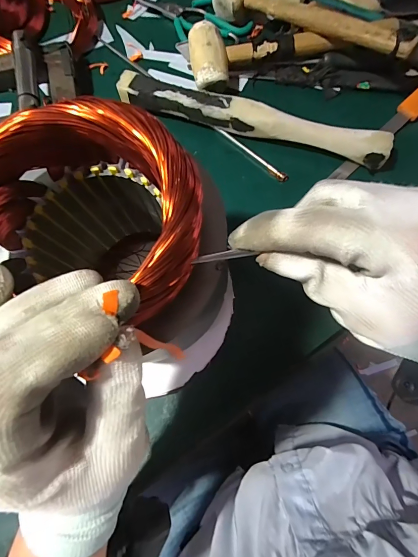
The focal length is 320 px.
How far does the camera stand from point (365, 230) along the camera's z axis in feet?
0.441

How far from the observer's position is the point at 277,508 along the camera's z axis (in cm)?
28.2

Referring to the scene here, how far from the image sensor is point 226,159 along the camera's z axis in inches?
15.47

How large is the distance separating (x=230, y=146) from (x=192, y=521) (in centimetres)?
49.0

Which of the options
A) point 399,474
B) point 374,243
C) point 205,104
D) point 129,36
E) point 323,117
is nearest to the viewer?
point 374,243

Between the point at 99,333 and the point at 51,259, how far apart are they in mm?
136

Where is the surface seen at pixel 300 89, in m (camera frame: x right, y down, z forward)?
(0.119, -0.245, 0.421)

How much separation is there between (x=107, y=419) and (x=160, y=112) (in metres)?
0.379

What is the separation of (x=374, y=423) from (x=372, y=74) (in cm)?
47.7

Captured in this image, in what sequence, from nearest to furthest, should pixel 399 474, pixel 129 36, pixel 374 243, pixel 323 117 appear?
pixel 374 243 → pixel 399 474 → pixel 323 117 → pixel 129 36

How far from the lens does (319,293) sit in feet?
0.542

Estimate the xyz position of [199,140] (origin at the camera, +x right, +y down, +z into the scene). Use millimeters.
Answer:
(-12, -170, 399)

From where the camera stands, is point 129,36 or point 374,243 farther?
point 129,36

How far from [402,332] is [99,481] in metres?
0.155

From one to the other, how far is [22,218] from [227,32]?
419 millimetres

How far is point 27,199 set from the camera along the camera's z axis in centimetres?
20.7

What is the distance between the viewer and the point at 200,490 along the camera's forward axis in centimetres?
45.9

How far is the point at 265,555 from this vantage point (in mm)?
252

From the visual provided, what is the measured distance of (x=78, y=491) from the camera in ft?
0.463

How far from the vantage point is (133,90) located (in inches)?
15.33

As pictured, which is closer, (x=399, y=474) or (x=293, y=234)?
(x=293, y=234)

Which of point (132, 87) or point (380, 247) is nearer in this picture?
point (380, 247)

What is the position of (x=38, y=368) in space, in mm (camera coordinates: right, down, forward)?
(-57, 30, 109)
